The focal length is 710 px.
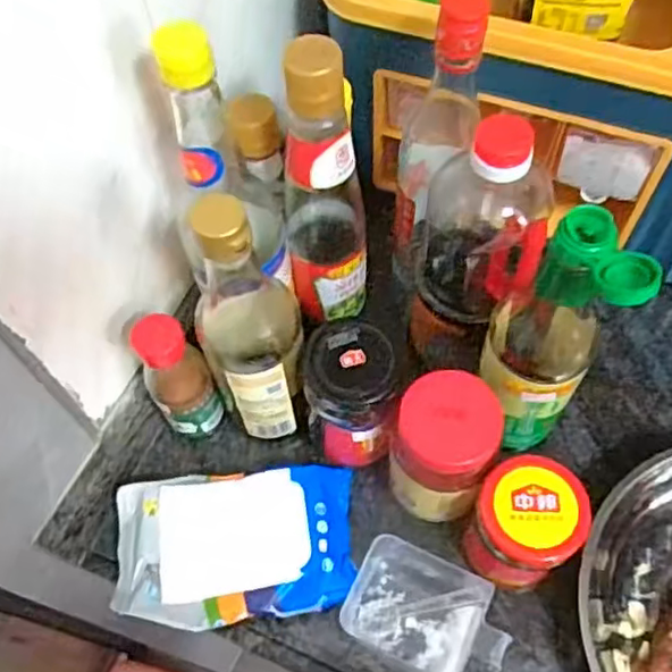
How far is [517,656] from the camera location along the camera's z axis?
48.6cm

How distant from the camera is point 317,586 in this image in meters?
0.48

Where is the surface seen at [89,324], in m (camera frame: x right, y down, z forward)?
(-0.160, -0.008, 0.460)

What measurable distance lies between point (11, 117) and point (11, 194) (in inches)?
1.50

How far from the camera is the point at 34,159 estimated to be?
0.36 m

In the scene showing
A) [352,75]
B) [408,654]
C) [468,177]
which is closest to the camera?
[468,177]

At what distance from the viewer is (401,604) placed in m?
0.50

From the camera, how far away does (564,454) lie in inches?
21.82

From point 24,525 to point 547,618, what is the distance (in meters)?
0.37

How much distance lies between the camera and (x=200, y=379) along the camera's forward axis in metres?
0.51

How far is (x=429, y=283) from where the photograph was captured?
504 mm

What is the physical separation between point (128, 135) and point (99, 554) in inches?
12.38

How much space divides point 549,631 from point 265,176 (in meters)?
0.38

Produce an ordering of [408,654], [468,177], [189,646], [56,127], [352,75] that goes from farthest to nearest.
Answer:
[189,646]
[352,75]
[408,654]
[468,177]
[56,127]

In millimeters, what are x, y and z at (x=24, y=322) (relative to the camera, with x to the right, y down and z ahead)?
(-176, -7, 400)

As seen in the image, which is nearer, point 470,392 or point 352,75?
point 470,392

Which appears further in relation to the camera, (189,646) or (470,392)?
(189,646)

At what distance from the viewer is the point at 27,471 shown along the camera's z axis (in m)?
0.46

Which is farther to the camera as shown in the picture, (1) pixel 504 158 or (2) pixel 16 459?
(2) pixel 16 459

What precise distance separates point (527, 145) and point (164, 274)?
0.895 ft

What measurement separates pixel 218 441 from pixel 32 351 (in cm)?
19.4

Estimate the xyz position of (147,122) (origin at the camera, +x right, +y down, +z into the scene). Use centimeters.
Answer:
(-11.8, -13.3, 44.1)

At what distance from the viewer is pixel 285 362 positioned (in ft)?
1.53
